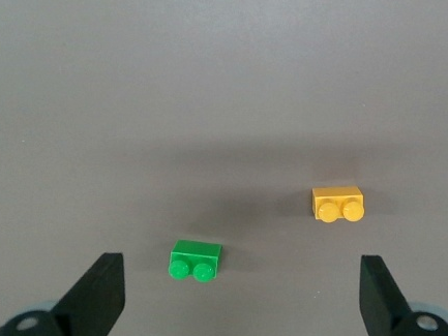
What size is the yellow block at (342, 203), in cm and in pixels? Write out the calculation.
Actual size ≈ 6.6 cm
Edges: (312, 205), (364, 203)
Size in the image = sqrt((364 - 312)^2 + (205 - 203)^2) = 52 px
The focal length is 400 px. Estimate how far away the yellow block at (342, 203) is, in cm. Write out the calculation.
Distance from the camera = focal length * actual size / size in the image = 400 * 6.6 / 52 = 50.8 cm
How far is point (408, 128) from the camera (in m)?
0.541
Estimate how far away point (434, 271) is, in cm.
56.9
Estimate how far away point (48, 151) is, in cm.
54.7
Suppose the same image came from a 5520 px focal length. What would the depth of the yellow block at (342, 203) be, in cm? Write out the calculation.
Distance from the camera = focal length * actual size / size in the image = 5520 * 6.6 / 52 = 700.6 cm
